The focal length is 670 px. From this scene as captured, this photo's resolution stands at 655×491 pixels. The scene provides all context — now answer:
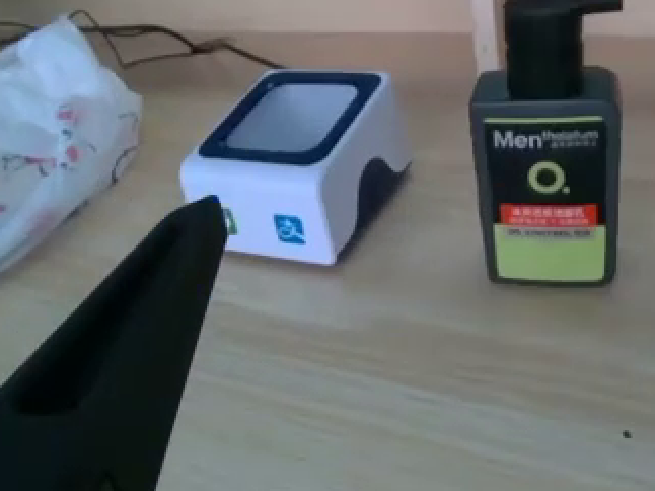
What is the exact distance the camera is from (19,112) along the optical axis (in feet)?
1.91

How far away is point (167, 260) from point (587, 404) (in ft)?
0.69

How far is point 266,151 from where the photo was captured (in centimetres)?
36.6

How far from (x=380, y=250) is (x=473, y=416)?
125mm

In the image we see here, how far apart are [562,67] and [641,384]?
13.5cm

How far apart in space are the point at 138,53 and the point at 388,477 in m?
0.61

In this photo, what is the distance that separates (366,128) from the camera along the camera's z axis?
371 mm

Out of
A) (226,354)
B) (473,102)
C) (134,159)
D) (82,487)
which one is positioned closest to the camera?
(82,487)

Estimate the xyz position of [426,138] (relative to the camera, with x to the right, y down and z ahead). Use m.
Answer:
(0.071, -0.075, 0.460)

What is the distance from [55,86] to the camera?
562 millimetres

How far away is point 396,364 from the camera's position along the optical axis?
0.31 m

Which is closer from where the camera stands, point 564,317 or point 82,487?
point 82,487

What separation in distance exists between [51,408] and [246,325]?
271 millimetres

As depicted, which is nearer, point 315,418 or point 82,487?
point 82,487

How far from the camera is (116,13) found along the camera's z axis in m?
0.83

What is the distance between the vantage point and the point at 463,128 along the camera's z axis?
18.18 inches

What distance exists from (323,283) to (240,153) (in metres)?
0.08

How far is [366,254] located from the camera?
37.2cm

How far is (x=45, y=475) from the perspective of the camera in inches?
2.89

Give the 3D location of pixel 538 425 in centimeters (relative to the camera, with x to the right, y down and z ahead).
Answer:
(8.7, 7.4, 26.1)

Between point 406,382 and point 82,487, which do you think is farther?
point 406,382

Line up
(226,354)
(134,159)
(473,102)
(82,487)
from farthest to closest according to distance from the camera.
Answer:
(134,159) > (226,354) > (473,102) > (82,487)

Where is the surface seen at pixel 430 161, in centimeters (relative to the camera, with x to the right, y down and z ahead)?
(7.0, -5.6, 43.6)
